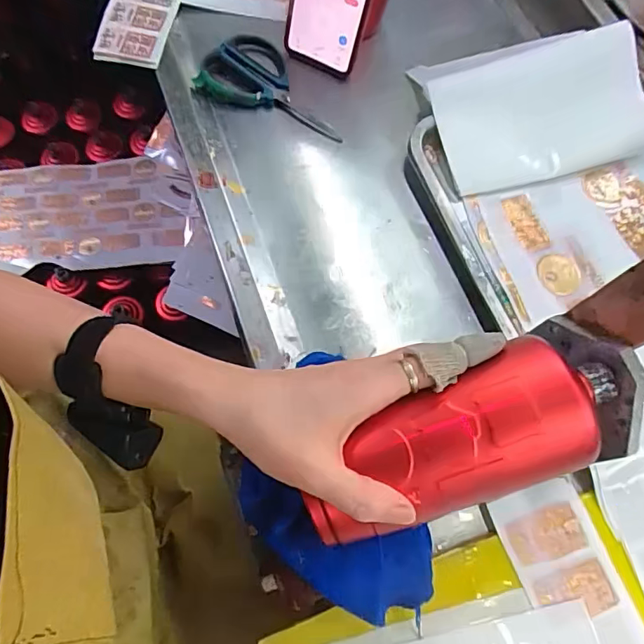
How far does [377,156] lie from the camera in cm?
52.0

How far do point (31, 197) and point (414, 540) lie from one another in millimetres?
907

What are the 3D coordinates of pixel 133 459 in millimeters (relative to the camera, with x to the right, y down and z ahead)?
(-131, 95, 336)

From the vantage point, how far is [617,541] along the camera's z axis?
391mm

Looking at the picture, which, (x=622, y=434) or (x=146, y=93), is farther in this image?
(x=146, y=93)

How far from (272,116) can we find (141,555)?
42.1cm

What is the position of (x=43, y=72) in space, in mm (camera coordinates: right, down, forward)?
(-599, -534, 1047)

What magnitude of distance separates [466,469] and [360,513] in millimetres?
65

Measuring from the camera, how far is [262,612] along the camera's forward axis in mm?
406

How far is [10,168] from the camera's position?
931mm

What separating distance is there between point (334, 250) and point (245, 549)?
0.272m

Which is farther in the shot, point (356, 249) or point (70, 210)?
point (70, 210)

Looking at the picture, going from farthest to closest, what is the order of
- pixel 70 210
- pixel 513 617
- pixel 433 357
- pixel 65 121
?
pixel 65 121 > pixel 70 210 > pixel 513 617 > pixel 433 357

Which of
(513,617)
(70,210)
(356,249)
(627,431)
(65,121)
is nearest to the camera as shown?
(627,431)

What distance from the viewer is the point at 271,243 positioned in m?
0.458

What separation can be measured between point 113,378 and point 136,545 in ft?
0.460

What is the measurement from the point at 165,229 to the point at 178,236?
0.032 metres

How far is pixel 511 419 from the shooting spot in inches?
10.99

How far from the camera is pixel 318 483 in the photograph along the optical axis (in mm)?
260

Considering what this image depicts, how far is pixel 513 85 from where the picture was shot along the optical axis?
0.480m

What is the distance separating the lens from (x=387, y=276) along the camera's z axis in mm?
458

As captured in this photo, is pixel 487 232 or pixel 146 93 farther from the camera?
pixel 146 93

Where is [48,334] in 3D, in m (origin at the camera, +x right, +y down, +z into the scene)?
(-0.174, 0.008, 0.306)
